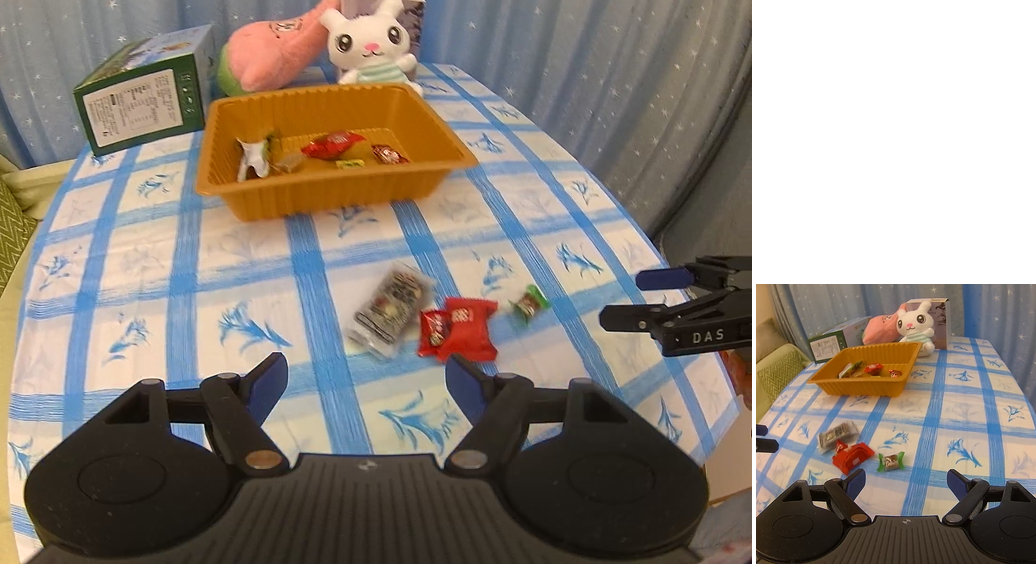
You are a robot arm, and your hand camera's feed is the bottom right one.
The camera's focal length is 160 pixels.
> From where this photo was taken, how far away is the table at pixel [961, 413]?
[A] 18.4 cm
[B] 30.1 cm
B
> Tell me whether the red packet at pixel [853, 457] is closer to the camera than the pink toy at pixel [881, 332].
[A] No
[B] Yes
B
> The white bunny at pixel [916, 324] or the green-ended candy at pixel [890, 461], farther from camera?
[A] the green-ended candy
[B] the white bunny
B
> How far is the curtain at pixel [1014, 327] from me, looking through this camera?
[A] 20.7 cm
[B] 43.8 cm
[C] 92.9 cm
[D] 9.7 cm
B
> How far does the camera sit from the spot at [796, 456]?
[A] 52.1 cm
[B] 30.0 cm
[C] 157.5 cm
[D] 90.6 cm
B
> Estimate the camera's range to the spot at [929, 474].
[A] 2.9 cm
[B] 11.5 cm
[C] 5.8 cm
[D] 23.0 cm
D
